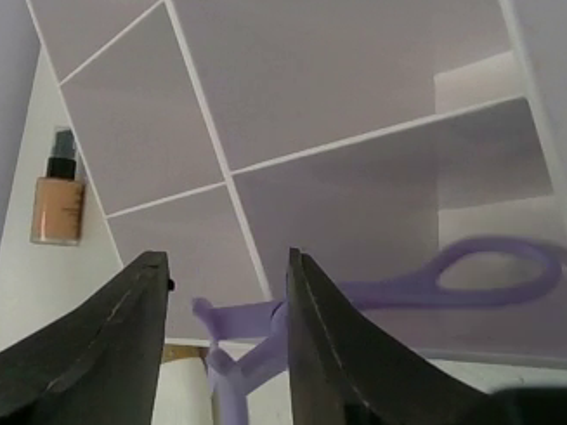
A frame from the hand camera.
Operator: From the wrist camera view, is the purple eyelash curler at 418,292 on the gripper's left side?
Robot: No
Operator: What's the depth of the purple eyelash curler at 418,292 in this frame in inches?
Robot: About 8.2 in from the camera.
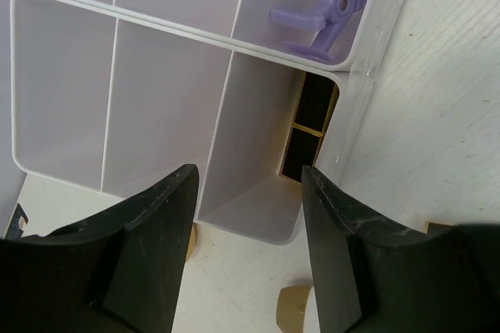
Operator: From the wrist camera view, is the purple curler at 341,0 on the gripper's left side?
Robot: No
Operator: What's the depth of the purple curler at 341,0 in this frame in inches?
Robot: About 6.0 in from the camera.
